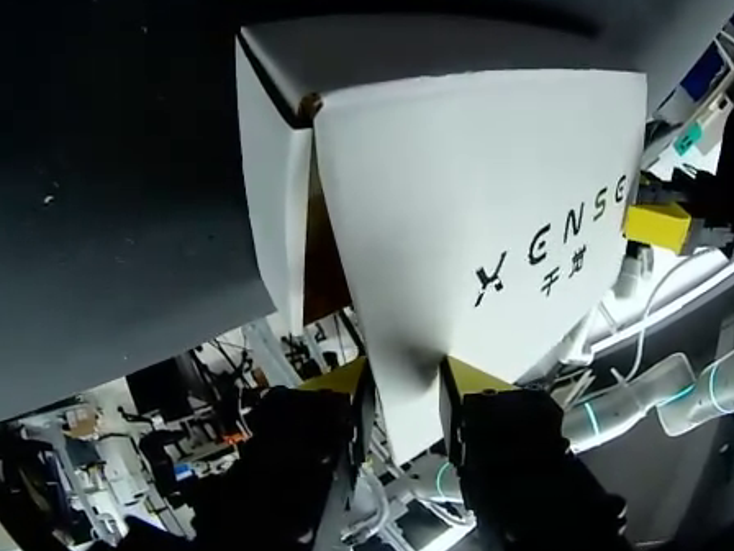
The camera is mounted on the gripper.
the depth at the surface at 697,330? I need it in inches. 117.7 in
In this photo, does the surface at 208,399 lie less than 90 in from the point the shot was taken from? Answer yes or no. Yes
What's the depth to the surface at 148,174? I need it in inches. 3.6 in
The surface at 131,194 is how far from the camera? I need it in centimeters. 9.4 cm
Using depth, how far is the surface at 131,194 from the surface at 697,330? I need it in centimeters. 533.2 cm
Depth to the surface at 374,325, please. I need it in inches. 3.7 in
